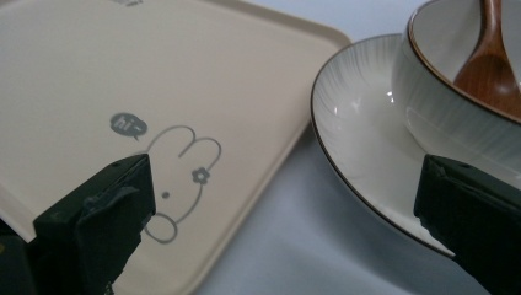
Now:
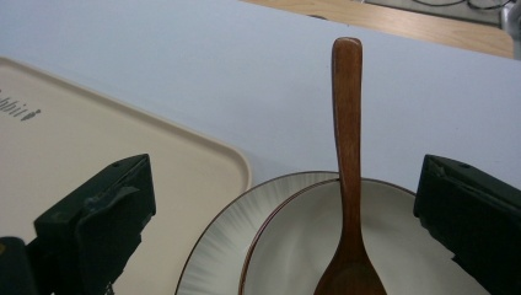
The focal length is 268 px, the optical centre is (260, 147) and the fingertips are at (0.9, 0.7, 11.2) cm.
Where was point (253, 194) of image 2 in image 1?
[361, 47]
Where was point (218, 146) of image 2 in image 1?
[314, 28]
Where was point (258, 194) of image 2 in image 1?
[367, 47]
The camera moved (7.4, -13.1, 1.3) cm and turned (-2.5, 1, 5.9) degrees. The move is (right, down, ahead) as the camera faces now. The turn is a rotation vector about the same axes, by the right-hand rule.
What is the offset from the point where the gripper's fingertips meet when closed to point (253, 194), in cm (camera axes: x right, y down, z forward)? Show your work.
Match in image 1: (361, 47)
Lens distortion: small
Without the rotation = (361, 47) rotated by (2.5, -1, -5.9) degrees = (346, 24)
Shift in y = 24 − 194 = -170 px
Pixels from centre = 24 − 147 = -123 px
Depth = (focal length × move down − pixels from centre × move ahead) / shift = (268 × (-13.1) − (-123) × 1.3) / (-170) = (-3510.8 − (-159.9)) / (-170) = -3350.9 / (-170) = 19.7 cm
Right of the camera = (x − centre x) × depth / focal length = (253 − 260) × 19.7 / 268 = -0.5 cm
Down from the camera = (y − centre y) × depth / focal length = (194 − 147) × 19.7 / 268 = 3.5 cm
From the fingertips = (right, down, depth) − fingertips = (-0.5, 3.5, 19.7) − (0.9, 0.7, 11.2) = (-1.4, 2.8, 8.5) cm
Between the fingers? no
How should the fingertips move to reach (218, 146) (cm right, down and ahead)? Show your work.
Match in image 1: (314, 28)
Lens distortion: small
Without the rotation = (314, 28) rotated by (2.5, -1, -5.9) degrees = (297, 9)
Shift in y = 9 − 146 = -137 px
Pixels from centre = 9 − 147 = -138 px
Depth = (focal length × move down − pixels from centre × move ahead) / shift = (268 × (-13.1) − (-138) × 1.3) / (-137) = (-3510.8 − (-179.4)) / (-137) = -3331.4 / (-137) = 24.3 cm
Right of the camera = (x − centre x) × depth / focal length = (218 − 260) × 24.3 / 268 = -3.8 cm
Down from the camera = (y − centre y) × depth / focal length = (146 − 147) × 24.3 / 268 = -0.1 cm
From the fingertips = (right, down, depth) − fingertips = (-3.8, -0.1, 24.3) − (0.9, 0.7, 11.2) = (-4.7, -0.8, 13.1) cm
Between the fingers? no
